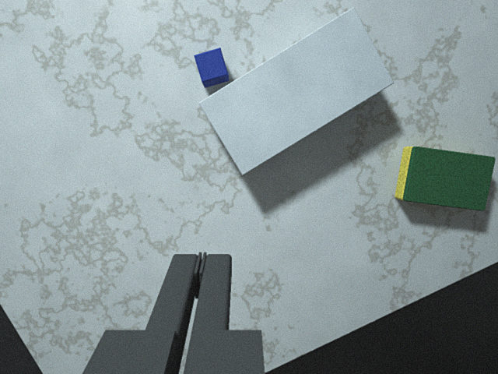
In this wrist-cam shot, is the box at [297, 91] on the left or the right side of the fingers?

right

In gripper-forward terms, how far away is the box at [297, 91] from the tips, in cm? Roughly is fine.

22 centimetres

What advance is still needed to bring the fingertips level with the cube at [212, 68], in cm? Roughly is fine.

24 centimetres

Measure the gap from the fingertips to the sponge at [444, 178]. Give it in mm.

336 millimetres

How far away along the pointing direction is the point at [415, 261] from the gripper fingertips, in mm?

215 millimetres

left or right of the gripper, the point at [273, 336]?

right

